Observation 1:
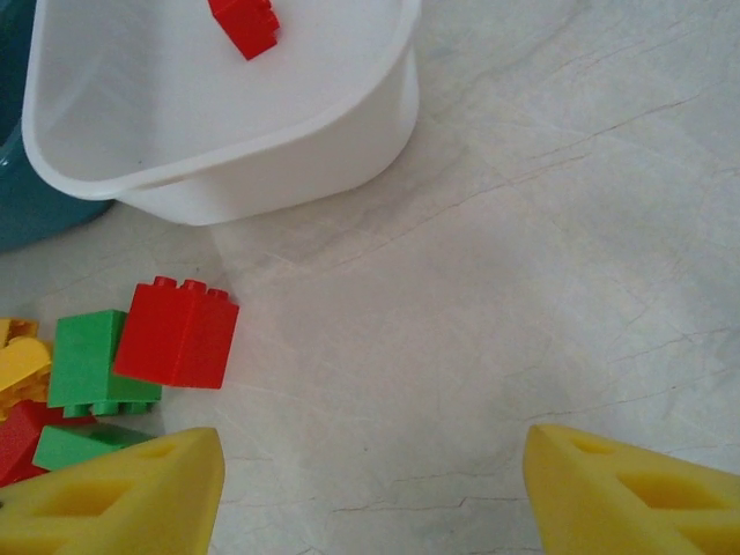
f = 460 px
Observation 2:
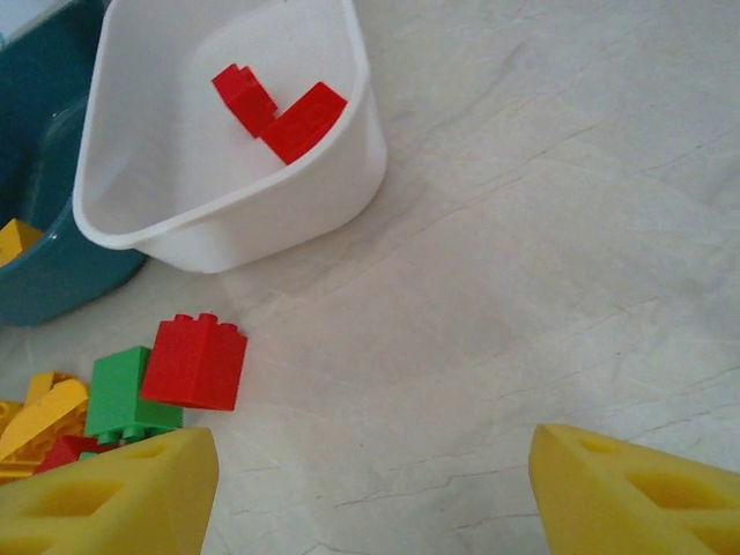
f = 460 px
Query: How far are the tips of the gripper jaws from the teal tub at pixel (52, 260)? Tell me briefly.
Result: About 23.2 cm straight-line.
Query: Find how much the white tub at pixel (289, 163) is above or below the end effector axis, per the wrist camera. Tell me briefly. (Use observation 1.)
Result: 3.8 cm up in the tool frame.
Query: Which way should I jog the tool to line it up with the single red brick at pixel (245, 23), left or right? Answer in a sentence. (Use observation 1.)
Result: For the single red brick at pixel (245, 23), it's left.
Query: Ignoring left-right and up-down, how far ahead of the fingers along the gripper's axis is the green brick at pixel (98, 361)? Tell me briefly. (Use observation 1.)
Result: Close to 8.4 cm.
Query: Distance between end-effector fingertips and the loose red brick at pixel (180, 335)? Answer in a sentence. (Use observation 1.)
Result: It's 11.2 cm.
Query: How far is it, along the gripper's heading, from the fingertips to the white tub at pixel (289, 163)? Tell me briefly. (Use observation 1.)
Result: About 9.5 cm.
